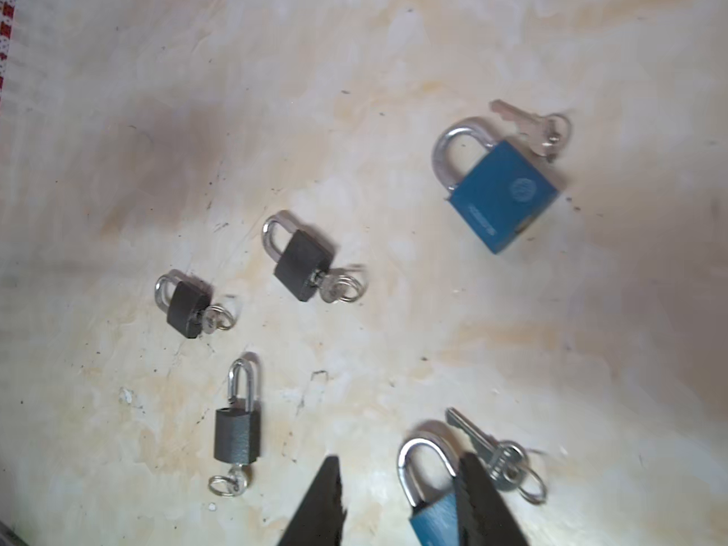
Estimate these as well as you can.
Across the image, toward the black padlock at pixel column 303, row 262, which way does the key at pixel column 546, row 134 need to go? Left or right? left
To head to the black padlock, should the key move down or up in the image? down
The black padlock wider than 7 centimetres? Reply YES or NO. NO
